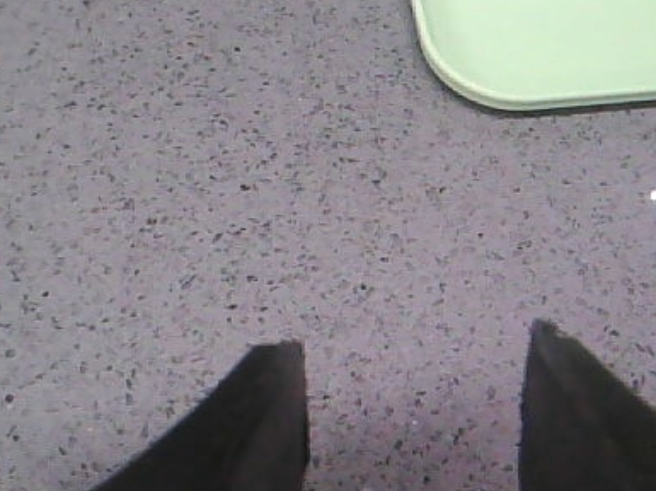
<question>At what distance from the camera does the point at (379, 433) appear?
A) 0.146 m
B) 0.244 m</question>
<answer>B) 0.244 m</answer>
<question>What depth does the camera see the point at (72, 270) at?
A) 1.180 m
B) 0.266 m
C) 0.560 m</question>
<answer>B) 0.266 m</answer>
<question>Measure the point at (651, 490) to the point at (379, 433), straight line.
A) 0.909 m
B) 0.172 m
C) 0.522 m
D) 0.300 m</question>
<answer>B) 0.172 m</answer>
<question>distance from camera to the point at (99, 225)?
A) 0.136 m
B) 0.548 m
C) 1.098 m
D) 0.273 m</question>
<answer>D) 0.273 m</answer>
